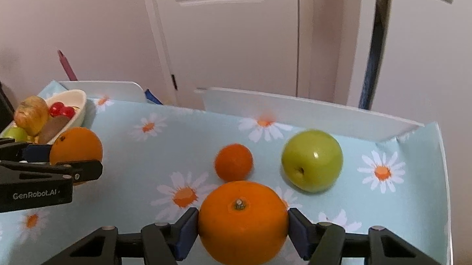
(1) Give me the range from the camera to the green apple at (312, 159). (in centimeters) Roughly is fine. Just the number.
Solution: 19
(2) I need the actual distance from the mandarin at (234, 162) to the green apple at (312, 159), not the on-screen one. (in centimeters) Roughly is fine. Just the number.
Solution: 7
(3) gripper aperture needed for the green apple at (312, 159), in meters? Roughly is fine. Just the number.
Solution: 0.05
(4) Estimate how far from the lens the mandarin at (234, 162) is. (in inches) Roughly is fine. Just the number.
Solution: 9
